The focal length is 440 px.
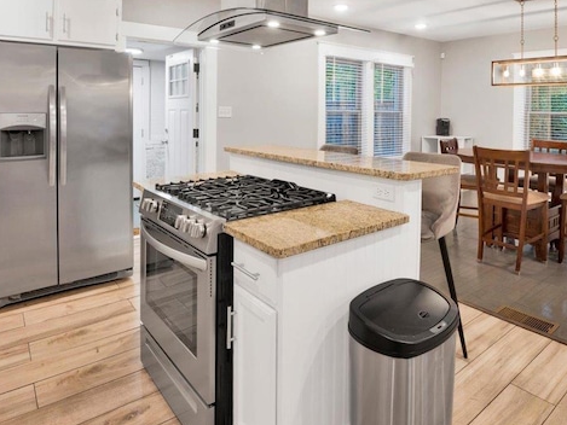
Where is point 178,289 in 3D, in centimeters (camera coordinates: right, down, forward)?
(-47, 34, 200)

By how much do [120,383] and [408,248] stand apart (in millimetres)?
1599

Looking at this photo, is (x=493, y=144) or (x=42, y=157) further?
(x=493, y=144)

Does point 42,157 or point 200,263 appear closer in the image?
point 200,263

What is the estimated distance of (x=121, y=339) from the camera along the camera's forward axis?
2752 mm

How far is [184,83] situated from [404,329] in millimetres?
4267

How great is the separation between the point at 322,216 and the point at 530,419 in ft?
4.38

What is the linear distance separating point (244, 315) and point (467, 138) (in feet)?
21.7

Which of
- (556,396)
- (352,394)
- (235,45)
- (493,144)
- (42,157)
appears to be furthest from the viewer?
(493,144)

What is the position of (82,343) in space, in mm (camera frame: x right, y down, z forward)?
(-1193, 779, 2707)

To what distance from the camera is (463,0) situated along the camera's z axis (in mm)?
4850

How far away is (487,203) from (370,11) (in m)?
2.90

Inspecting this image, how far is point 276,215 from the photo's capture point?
5.96 feet

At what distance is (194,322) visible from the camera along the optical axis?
1846 mm

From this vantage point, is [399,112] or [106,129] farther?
[399,112]

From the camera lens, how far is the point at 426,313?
1544 mm

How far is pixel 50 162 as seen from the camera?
3.20 meters

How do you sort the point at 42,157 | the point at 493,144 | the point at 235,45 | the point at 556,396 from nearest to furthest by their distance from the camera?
1. the point at 556,396
2. the point at 235,45
3. the point at 42,157
4. the point at 493,144

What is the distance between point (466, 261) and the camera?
408cm

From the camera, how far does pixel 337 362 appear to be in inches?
65.7

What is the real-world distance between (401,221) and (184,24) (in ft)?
12.0

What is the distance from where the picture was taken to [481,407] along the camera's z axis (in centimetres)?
208

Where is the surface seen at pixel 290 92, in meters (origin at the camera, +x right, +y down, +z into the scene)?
(0.09, -1.52, 5.50)
